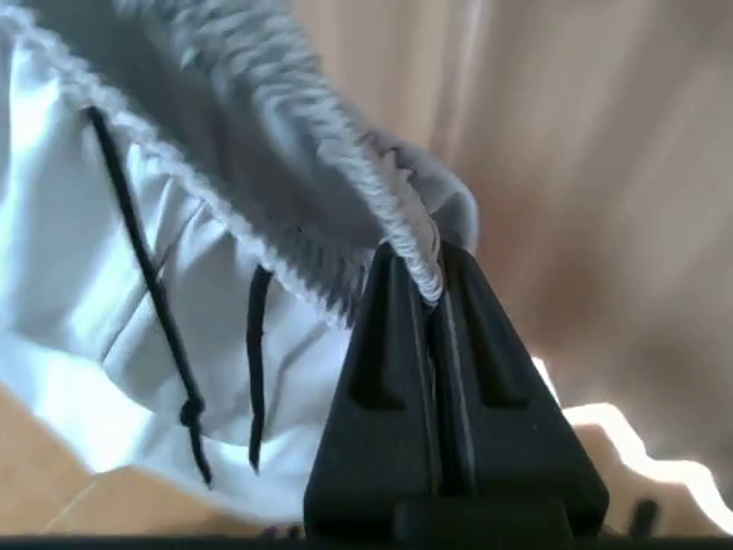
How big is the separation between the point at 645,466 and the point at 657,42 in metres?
0.801

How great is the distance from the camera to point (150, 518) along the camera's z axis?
92.1 cm

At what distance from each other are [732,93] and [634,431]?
701 mm

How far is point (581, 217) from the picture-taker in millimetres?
654

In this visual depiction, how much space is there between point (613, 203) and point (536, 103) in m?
0.168

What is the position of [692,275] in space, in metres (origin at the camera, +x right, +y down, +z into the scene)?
(0.431, 0.001, 0.630)

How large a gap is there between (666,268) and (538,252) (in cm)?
17.5

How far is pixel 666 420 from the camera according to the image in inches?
35.50

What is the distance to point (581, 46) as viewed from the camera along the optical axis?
489 mm

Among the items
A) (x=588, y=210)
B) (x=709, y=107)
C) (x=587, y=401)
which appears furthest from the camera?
(x=587, y=401)

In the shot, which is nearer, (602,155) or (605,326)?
(602,155)

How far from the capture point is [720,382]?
75.6 centimetres

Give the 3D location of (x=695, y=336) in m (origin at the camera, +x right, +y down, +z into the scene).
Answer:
(0.489, 0.092, 0.707)

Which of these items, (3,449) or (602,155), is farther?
(3,449)

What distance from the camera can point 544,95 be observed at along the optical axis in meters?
0.551

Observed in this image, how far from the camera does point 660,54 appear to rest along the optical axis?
0.458 m

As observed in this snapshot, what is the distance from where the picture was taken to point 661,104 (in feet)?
1.619

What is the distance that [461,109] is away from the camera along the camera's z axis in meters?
0.618

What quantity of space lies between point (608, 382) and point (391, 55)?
2.288ft

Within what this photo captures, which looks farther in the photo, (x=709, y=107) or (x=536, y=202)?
(x=536, y=202)

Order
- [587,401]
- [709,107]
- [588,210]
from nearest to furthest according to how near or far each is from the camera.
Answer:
[709,107], [588,210], [587,401]

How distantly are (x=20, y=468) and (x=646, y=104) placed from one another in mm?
1214

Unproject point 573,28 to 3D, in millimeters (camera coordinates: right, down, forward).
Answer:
(207, -247, 481)
